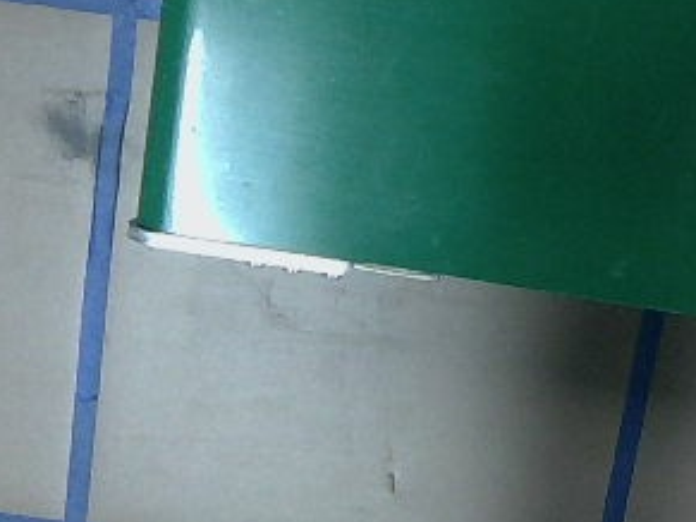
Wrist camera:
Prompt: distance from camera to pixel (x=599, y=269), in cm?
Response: It's about 40 centimetres away.

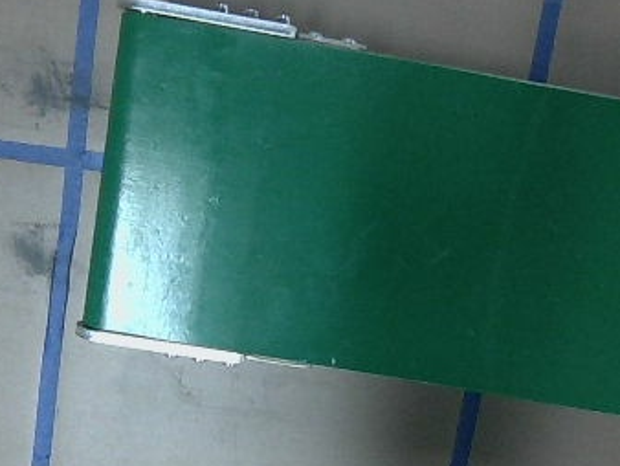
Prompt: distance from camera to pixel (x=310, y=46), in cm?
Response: It's about 40 centimetres away.

